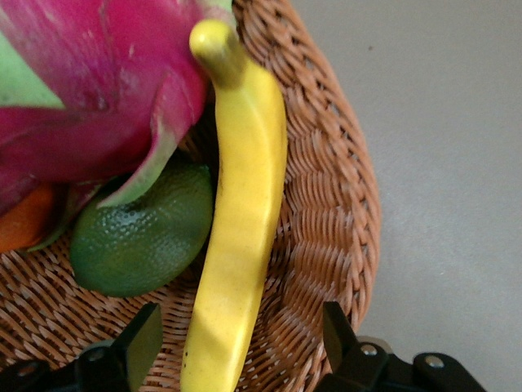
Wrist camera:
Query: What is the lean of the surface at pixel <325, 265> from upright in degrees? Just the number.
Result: 25
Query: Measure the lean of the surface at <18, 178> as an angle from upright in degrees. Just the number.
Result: 17
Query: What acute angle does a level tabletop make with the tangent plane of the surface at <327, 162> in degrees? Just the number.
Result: 58
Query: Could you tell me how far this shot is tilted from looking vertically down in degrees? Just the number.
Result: 7
